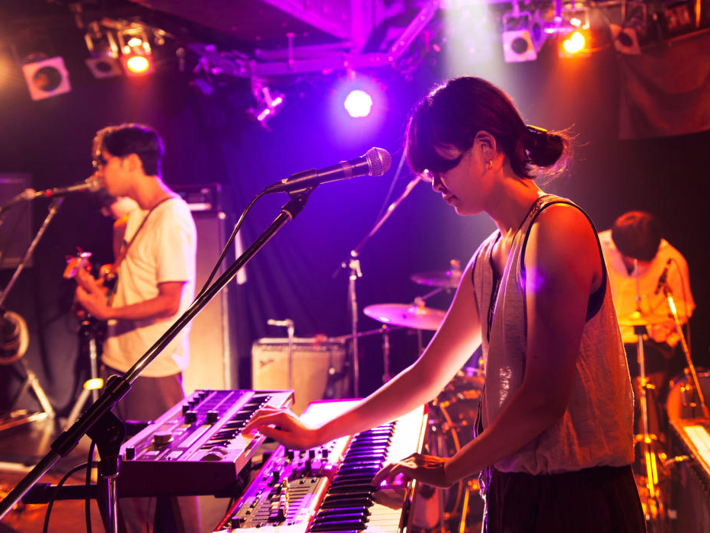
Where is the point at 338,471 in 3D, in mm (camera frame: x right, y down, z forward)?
(-47, 610, 1856)

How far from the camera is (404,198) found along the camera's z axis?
264 inches

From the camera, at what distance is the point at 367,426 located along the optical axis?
1.89 m

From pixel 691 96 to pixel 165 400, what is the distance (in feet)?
15.6

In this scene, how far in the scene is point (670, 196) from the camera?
228 inches

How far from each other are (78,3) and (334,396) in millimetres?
4367

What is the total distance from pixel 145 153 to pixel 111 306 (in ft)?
2.85

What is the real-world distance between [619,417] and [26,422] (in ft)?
24.0

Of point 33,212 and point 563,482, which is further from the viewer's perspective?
point 33,212

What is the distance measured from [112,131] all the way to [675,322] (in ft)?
11.9

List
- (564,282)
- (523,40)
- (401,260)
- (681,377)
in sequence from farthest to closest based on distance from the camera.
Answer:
(401,260), (523,40), (681,377), (564,282)

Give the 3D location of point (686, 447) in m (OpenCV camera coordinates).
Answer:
(1.69, 0.92, 3.08)

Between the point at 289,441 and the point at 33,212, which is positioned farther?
the point at 33,212

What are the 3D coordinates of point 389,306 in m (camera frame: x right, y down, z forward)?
(0.30, 0.34, 5.41)

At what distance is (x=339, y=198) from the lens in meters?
6.95

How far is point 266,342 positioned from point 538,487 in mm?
5184

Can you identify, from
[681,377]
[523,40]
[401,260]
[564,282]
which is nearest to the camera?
[564,282]

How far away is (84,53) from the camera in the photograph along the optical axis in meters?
7.31

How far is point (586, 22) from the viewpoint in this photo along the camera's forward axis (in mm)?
5338

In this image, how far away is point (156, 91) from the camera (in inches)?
284

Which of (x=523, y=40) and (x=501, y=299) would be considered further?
(x=523, y=40)

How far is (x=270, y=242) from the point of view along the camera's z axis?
7.17 metres

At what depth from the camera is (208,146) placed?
7.18 metres
